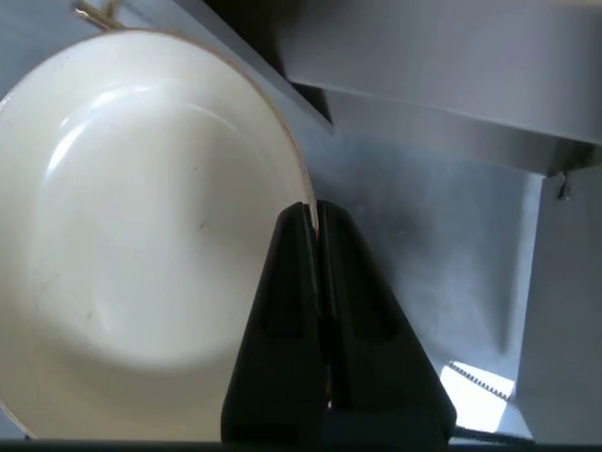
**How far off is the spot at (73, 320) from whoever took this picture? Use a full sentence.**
The spot at (73, 320) has a depth from the camera of 175 mm.

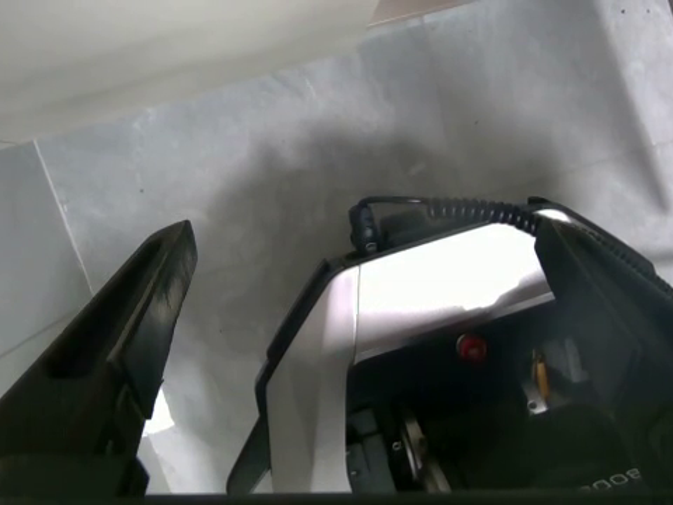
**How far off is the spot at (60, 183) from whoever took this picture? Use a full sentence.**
The spot at (60, 183) has a depth from the camera of 603 mm.

